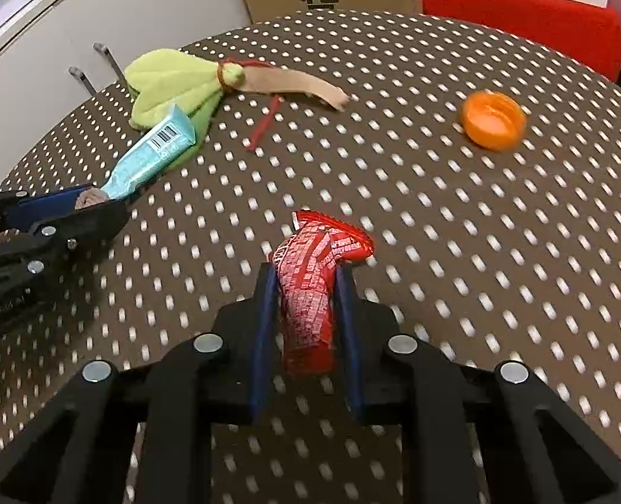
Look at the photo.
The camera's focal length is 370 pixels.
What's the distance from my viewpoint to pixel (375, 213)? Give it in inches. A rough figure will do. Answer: 6 in
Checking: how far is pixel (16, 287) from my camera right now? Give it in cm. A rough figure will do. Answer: 10 cm
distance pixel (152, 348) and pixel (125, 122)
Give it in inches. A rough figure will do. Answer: 7 in
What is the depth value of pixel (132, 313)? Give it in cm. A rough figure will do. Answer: 15 cm
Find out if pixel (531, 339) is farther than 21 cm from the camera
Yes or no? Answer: no
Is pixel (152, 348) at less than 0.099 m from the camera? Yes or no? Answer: no
